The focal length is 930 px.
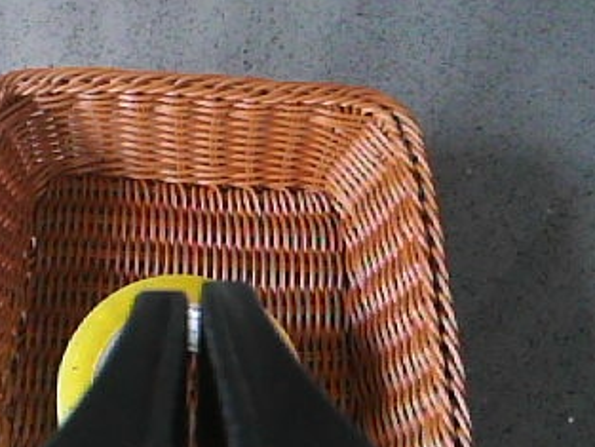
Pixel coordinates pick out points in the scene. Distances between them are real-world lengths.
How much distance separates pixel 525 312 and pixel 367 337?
0.336 ft

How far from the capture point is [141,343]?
96 millimetres

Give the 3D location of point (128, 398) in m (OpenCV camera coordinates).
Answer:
(-0.015, 0.015, 0.085)

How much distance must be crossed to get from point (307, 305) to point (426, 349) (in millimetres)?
77

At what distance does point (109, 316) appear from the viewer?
42.5cm

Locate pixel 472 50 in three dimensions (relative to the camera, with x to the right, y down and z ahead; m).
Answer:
(0.118, -0.117, 0.636)

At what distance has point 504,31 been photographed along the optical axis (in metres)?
0.650

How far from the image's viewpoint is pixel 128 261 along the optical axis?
1.649ft

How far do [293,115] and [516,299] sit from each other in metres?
0.161

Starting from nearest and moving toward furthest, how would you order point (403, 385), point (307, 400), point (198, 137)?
point (307, 400) < point (403, 385) < point (198, 137)

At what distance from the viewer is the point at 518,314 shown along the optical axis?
537 millimetres

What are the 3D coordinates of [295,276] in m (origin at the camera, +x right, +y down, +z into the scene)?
(-0.001, 0.028, 0.512)

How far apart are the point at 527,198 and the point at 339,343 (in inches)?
6.36

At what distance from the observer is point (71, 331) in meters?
0.476

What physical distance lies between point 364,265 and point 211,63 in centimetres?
17.6

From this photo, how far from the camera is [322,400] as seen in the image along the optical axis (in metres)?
0.085

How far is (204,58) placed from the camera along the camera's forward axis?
59.6 cm

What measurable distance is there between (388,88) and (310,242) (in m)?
0.140

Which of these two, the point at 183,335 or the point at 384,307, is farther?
the point at 384,307

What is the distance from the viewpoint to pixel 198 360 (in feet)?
0.336

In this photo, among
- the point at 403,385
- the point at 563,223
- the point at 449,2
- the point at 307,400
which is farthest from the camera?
the point at 449,2

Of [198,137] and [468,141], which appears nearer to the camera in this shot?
[198,137]

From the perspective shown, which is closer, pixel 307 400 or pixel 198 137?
pixel 307 400
